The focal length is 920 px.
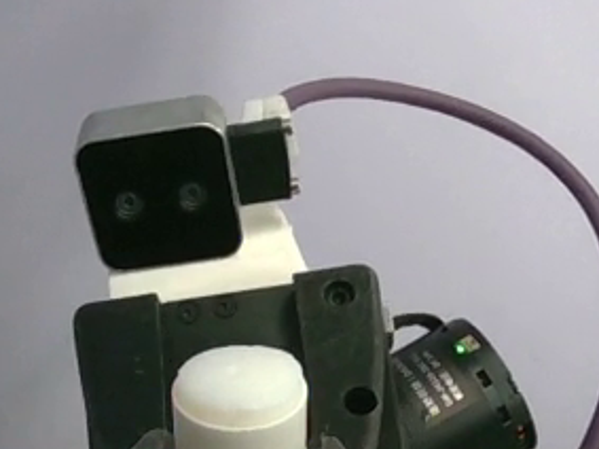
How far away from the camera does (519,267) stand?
80.0cm

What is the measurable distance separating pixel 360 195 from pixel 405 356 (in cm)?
46.7

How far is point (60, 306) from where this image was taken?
791 mm

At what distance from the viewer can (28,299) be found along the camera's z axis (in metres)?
0.792

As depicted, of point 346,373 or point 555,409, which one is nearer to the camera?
point 346,373

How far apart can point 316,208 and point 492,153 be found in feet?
0.512

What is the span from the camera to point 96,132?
25.6cm

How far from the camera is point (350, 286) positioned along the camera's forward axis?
0.235 metres

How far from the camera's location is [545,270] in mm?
801

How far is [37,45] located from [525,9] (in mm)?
405

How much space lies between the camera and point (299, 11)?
0.775 metres

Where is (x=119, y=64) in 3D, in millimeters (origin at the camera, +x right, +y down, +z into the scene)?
(-149, -130, 777)

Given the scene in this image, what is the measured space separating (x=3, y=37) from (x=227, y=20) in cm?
18.7

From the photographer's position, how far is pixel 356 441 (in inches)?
8.27

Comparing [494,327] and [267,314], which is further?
[494,327]

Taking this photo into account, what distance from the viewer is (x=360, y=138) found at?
783 mm

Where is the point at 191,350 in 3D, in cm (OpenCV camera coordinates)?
(-2.8, 3.2, 23.1)

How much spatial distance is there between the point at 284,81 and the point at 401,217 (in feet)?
0.490

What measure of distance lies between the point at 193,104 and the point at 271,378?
0.533 ft

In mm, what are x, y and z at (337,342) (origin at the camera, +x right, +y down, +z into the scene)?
(9, 29, 224)
